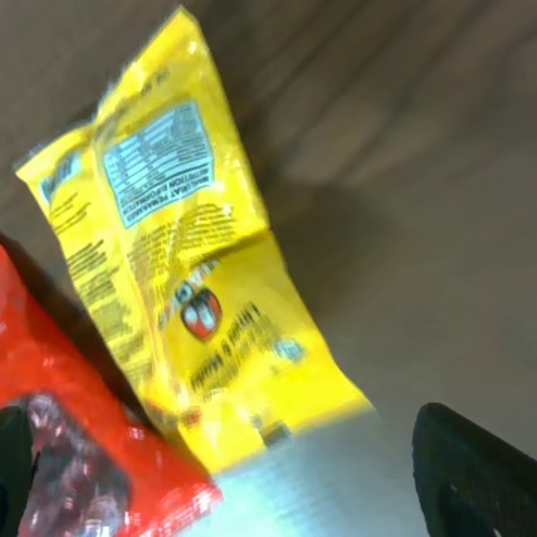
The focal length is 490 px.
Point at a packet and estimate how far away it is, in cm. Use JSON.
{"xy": [142, 185], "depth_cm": 17.6}
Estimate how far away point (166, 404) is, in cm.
18.3
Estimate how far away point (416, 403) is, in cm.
20.2
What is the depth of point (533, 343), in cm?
19.0
